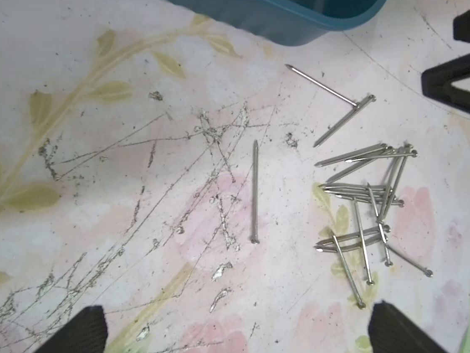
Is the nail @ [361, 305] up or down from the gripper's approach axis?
down

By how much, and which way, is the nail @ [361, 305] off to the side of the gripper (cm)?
11.0 cm to the right

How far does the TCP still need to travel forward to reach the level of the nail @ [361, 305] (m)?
0.106 m

